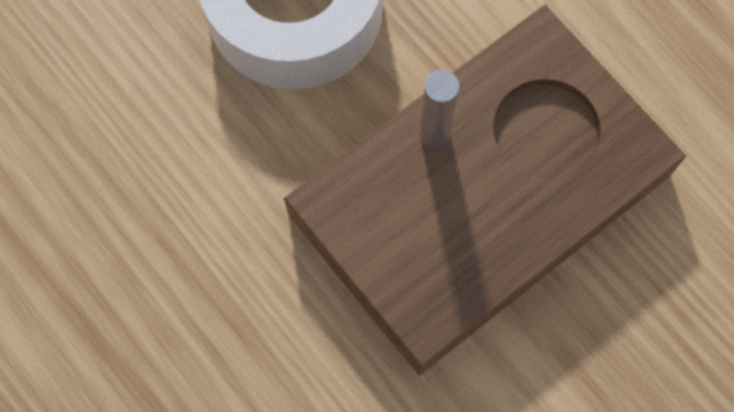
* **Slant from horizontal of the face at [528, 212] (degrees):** 0
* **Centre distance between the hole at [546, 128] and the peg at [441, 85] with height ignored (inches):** 1.3
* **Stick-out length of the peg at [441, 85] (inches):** 1.3
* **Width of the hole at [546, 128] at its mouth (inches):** 1.3
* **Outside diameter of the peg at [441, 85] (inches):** 0.4
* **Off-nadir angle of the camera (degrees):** 19
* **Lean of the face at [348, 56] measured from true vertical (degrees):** 0
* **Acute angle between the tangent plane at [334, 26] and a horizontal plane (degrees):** 0
